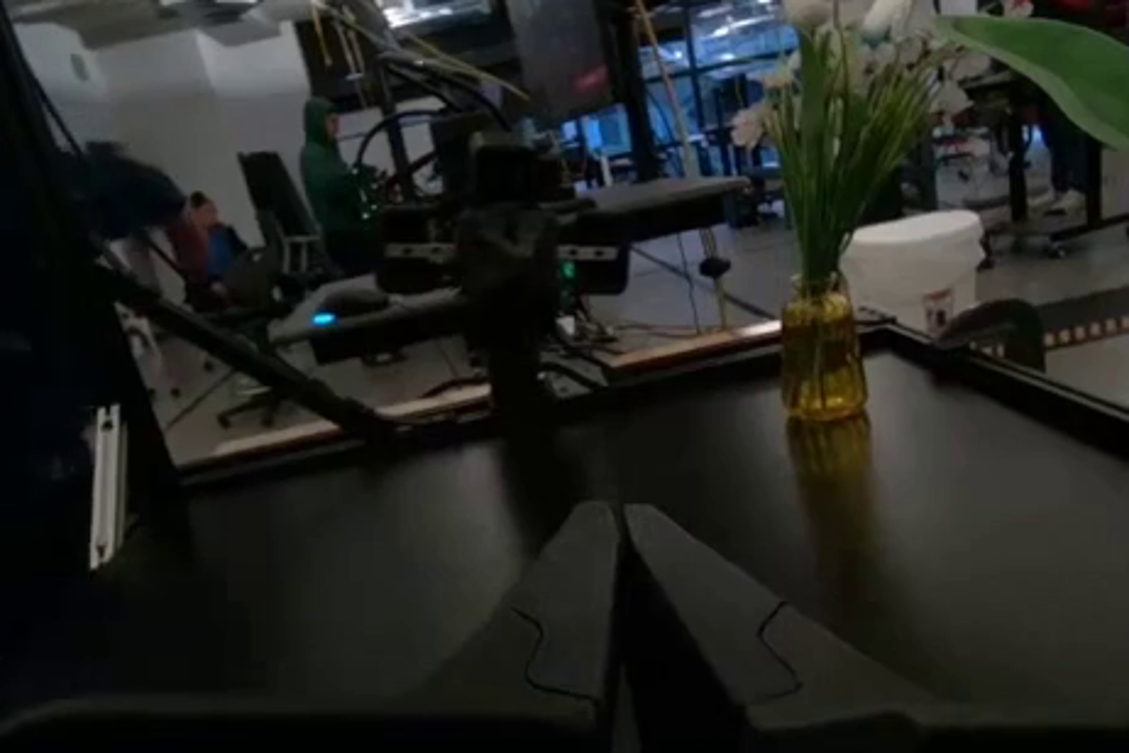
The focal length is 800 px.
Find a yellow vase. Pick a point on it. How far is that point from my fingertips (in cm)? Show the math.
Where the fingertips would meet: pixel (621, 537), depth ≈ 10.9 cm
Yellow vase: pixel (824, 372), depth ≈ 62.5 cm
Forward = object depth - fingertip depth = 62.5 - 10.9 = 51.6 cm
Right of the fingertips ≈ 21.0 cm
Down from the fingertips ≈ -4.1 cm
Total distance = √(forward² + right² + down²) = √(51.6² + 21.0² + (-4.1)²) = 55.9 cm
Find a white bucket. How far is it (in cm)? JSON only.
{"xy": [912, 257], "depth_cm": 262.5}
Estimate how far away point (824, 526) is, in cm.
48.1
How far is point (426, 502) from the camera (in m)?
0.636
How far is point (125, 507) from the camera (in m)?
0.732
